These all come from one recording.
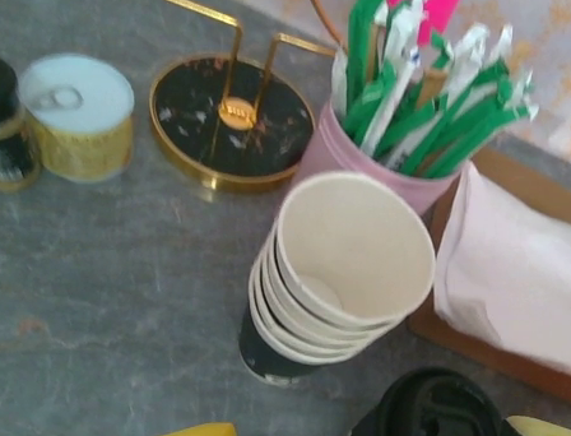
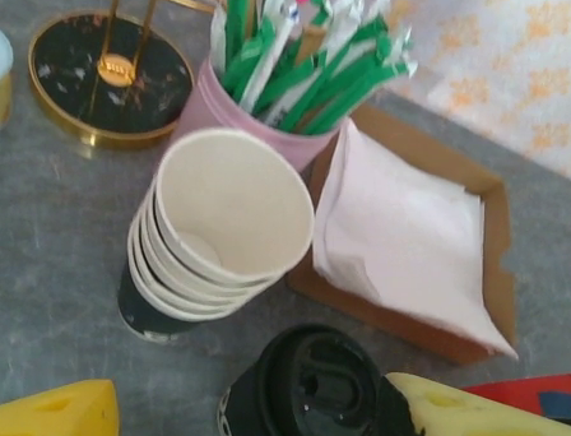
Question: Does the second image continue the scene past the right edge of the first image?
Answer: yes

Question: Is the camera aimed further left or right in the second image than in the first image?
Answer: right

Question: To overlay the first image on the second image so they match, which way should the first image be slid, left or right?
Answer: left

